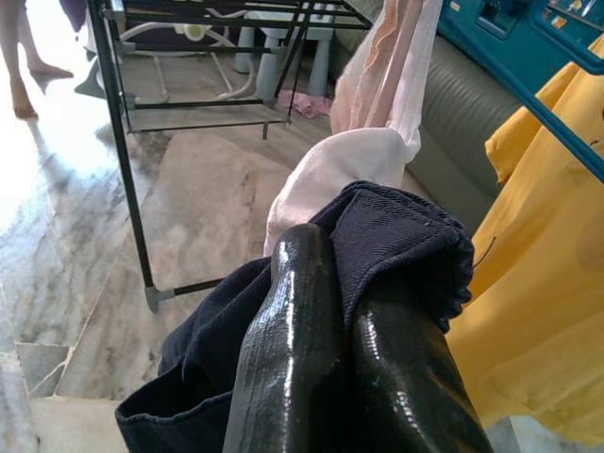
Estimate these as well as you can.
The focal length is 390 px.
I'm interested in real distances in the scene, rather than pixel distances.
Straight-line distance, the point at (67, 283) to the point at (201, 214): three hundred sixty-five millimetres.
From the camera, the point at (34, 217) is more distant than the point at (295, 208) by eight hundred thirty-two millimetres.
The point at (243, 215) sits one thousand one hundred thirteen millimetres from the camera.
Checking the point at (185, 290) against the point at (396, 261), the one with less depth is the point at (396, 261).
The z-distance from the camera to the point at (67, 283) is eight hundred sixty-nine millimetres.
